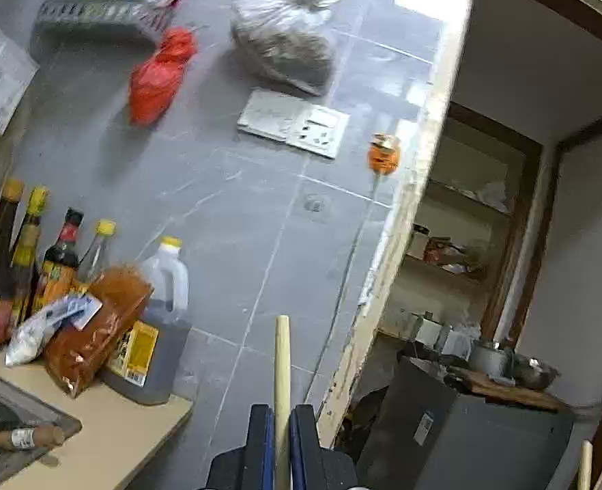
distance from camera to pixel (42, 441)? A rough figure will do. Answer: 32 cm
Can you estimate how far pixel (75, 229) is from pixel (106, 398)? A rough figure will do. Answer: 30 cm
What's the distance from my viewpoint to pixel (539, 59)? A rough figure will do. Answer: 151 cm
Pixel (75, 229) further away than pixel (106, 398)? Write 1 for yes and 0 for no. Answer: 1
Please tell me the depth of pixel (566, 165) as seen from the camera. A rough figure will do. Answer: 172 cm
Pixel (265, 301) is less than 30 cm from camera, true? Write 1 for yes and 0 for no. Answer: 0
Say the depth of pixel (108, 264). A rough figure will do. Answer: 69 cm
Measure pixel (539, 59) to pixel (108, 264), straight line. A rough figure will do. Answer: 184 cm
